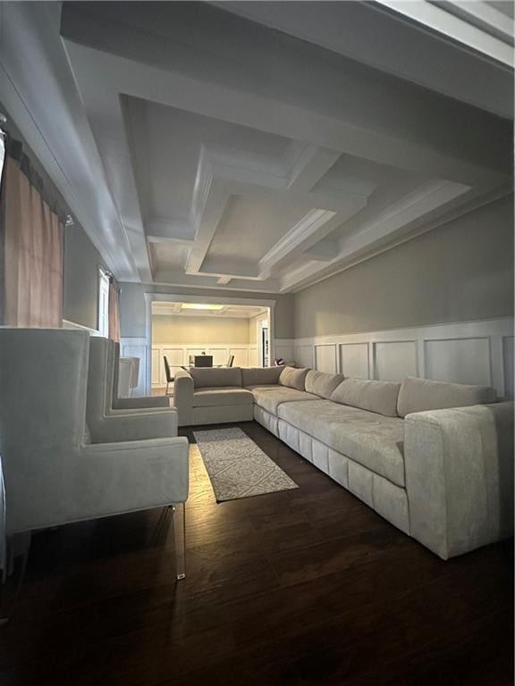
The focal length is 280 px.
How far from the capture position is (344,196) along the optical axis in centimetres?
245

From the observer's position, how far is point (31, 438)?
1.14 meters

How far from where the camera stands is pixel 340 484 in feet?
7.07

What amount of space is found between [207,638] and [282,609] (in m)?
0.30

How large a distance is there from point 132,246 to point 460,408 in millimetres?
3532

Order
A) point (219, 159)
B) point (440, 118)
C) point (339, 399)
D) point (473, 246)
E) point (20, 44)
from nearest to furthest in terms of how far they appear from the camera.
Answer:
point (20, 44), point (440, 118), point (219, 159), point (473, 246), point (339, 399)

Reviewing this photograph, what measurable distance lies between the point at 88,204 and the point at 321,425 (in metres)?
2.93

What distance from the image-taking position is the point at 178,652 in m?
0.95

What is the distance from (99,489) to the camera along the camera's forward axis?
1.22 metres

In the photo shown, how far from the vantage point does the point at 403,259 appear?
3.19m

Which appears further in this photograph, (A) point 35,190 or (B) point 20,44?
(A) point 35,190

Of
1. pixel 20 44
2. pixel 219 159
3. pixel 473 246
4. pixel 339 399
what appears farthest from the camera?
pixel 339 399

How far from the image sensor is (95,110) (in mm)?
1441

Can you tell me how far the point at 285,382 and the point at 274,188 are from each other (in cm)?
321

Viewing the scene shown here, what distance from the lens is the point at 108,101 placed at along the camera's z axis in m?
1.39

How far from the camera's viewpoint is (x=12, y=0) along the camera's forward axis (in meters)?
1.05

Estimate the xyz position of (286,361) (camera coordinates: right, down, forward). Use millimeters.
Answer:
(634, 400, 6035)

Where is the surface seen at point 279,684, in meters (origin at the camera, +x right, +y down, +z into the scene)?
(0.07, 1.07, 0.86)

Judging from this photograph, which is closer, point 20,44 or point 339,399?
point 20,44

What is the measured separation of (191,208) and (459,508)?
3259 mm

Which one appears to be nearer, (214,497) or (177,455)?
(177,455)

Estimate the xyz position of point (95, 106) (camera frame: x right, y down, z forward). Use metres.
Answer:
(-0.83, -1.21, 1.42)

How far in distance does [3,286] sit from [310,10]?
182 cm
